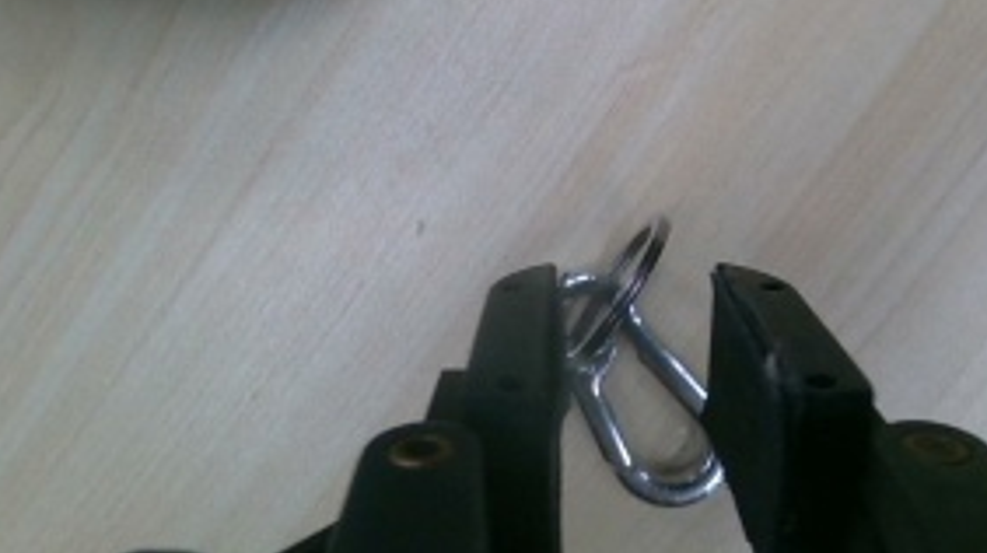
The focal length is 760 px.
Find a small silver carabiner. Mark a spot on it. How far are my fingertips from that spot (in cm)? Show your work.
Where the fingertips would meet: at (632, 323), depth ≈ 11.2 cm
Small silver carabiner: at (680, 481), depth ≈ 14.5 cm
Forward = object depth - fingertip depth = 14.5 - 11.2 = 3.3 cm
Right of the fingertips ≈ 1.2 cm
Down from the fingertips ≈ 3.2 cm
Total distance = sqrt(forward^2 + right^2 + down^2) = sqrt(3.3^2 + 1.2^2 + 3.2^2) = 4.8 cm
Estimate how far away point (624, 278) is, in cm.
14.1
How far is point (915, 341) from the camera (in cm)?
14.4
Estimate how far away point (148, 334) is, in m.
0.141
